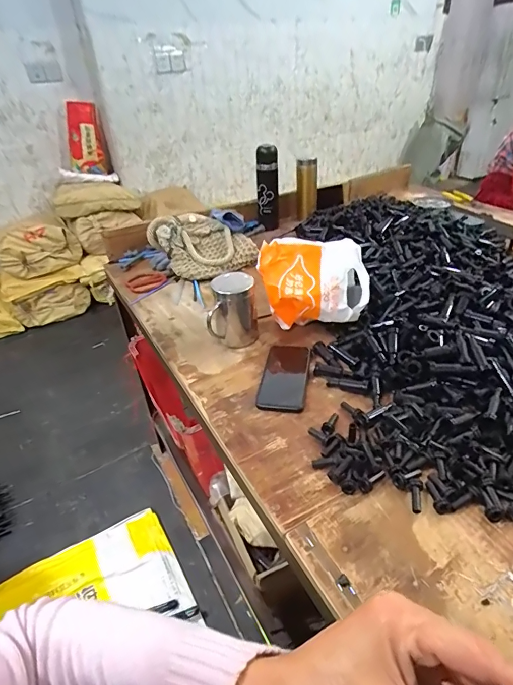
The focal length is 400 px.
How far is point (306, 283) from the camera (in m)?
0.70
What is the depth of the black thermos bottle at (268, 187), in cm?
119.9
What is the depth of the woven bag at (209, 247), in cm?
104.5
